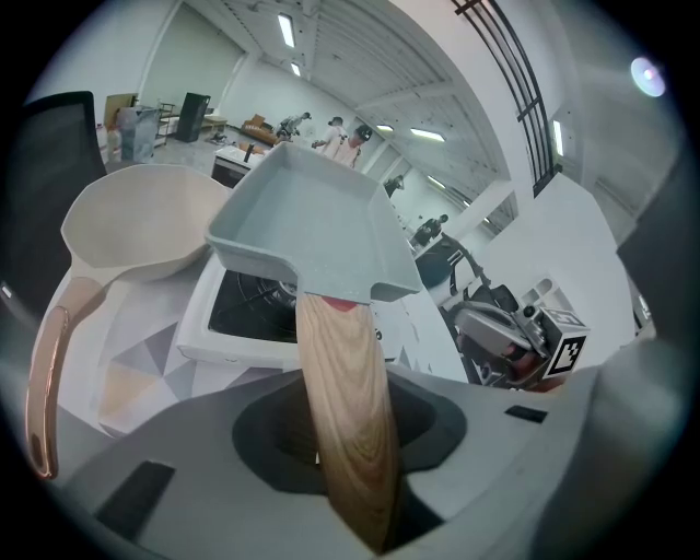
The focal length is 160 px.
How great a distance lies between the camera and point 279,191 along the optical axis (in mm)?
163

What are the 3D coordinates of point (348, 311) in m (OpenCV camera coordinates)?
(-0.001, 0.018, 0.091)

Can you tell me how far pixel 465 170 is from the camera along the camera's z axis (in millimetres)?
3038

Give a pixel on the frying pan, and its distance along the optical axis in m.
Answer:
(301, 212), 0.165 m

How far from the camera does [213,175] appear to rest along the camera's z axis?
46.81 inches

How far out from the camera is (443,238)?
1.967 m

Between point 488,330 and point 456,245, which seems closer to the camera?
point 488,330

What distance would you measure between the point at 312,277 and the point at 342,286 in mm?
20

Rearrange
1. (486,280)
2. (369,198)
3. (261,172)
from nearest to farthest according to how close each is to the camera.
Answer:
(261,172), (369,198), (486,280)

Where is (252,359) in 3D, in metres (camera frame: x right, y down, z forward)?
(-0.111, 0.090, 0.160)

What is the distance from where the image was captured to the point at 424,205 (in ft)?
16.494

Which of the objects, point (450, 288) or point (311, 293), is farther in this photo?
point (450, 288)

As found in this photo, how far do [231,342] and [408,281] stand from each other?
19.3cm

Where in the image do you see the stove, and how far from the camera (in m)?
[245, 318], 0.177 m

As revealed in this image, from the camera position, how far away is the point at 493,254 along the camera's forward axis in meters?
2.433

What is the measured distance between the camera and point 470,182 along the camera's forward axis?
332.0 centimetres

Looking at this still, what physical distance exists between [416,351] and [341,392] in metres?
0.492

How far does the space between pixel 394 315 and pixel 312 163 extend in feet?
1.568

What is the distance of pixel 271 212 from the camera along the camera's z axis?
0.151 m
